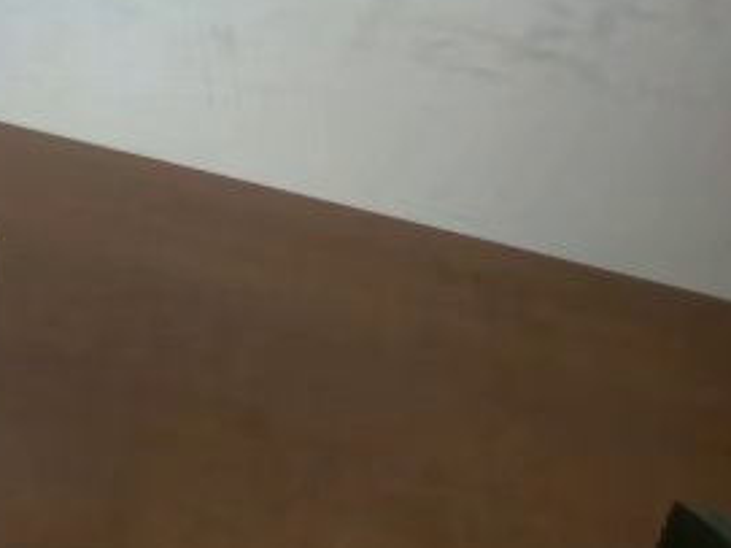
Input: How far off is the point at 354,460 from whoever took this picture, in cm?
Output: 39.6 cm
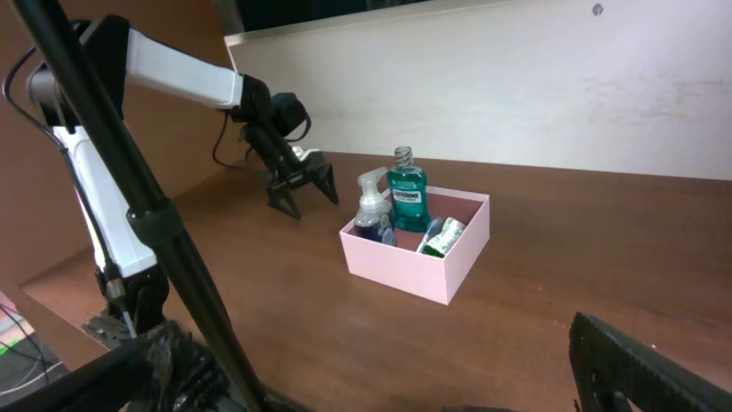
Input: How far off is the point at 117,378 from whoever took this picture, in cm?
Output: 6.6 cm
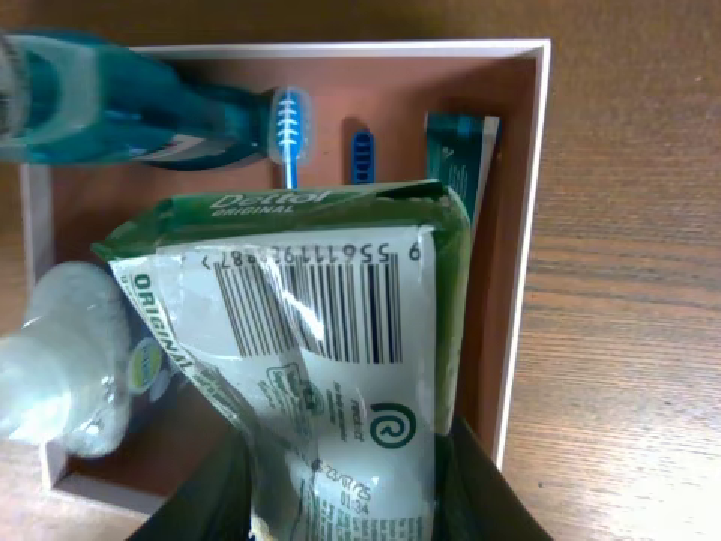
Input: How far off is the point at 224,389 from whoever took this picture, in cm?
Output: 7.3 cm
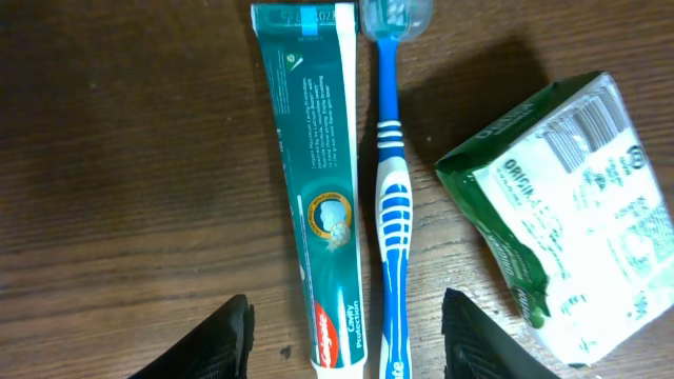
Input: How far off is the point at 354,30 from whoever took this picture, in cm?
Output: 11.1 cm
